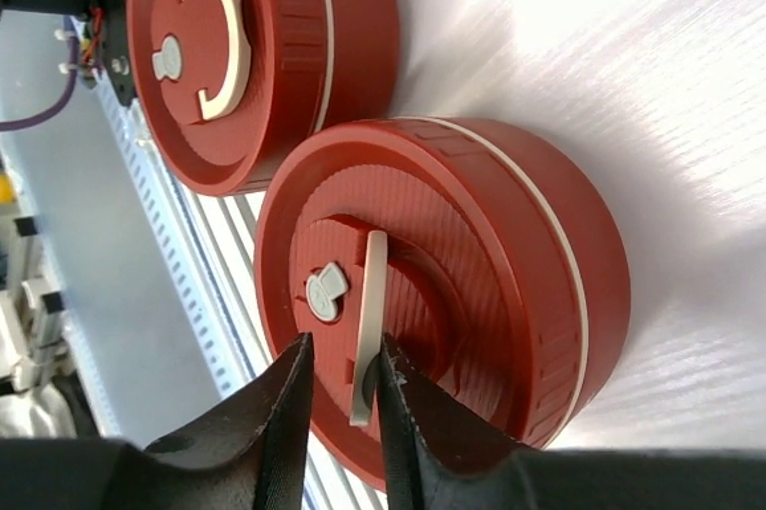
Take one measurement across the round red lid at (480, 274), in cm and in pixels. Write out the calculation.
Real size: about 12.1 cm
Opposite edges: (267, 332), (619, 237)
Apparent size = sqrt((619 - 267)^2 + (332 - 237)^2) = 365 px
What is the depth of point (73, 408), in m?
0.991
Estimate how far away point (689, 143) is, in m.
0.136
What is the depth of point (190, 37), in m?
0.194
